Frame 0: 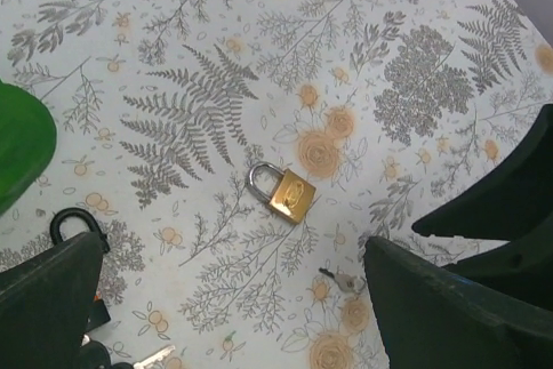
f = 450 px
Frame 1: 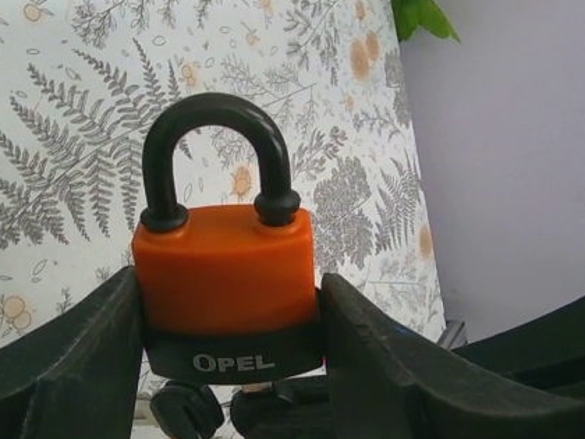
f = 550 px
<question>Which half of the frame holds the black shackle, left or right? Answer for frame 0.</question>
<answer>Left.</answer>
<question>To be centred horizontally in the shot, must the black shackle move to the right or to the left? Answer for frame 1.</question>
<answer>Right.</answer>
